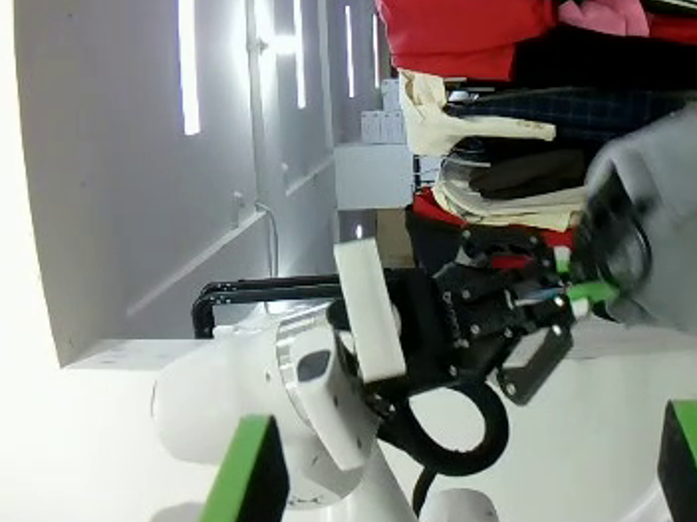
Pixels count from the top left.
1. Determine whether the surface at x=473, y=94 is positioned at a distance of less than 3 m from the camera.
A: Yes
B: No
A
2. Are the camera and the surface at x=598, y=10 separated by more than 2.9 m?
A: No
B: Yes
A
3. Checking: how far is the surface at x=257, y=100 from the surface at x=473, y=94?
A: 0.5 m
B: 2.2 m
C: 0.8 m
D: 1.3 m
B
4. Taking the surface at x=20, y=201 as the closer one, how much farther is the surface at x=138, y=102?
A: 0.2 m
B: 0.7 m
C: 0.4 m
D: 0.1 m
B
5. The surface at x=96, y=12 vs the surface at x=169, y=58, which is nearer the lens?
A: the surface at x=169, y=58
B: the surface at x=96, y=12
B
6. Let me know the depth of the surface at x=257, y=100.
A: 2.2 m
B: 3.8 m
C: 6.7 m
B
